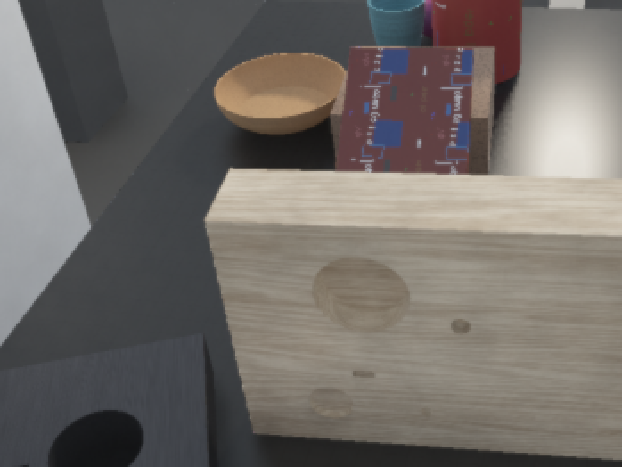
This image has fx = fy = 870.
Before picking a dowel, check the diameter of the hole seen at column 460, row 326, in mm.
9 mm

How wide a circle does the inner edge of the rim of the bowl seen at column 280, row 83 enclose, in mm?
102 mm

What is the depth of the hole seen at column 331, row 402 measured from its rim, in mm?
4 mm

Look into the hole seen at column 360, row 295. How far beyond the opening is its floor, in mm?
16 mm

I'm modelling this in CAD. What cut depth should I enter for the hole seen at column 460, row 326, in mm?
7 mm

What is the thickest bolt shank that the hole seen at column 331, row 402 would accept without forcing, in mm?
22 mm

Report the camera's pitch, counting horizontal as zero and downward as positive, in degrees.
38°

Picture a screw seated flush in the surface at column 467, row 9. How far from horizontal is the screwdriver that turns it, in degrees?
0°

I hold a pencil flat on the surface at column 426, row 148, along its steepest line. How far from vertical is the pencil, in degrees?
58°

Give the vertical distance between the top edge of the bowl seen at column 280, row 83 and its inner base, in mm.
23 mm

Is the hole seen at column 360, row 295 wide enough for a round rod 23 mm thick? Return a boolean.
true

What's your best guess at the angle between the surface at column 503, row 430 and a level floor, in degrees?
90°

